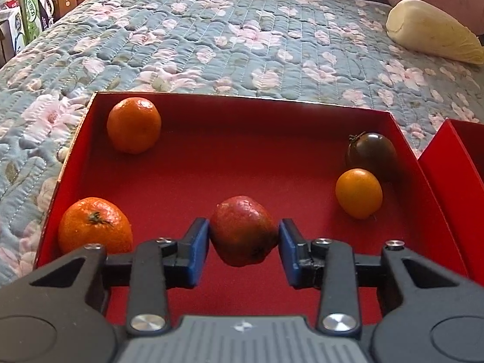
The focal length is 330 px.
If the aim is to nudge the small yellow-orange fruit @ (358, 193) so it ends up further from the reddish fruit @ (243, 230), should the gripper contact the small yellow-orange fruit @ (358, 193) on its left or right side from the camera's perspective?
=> left
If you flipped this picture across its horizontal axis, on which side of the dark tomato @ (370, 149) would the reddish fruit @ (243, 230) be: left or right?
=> left
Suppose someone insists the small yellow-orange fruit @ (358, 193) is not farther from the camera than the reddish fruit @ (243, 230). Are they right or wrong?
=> wrong
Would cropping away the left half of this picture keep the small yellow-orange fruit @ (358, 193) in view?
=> yes
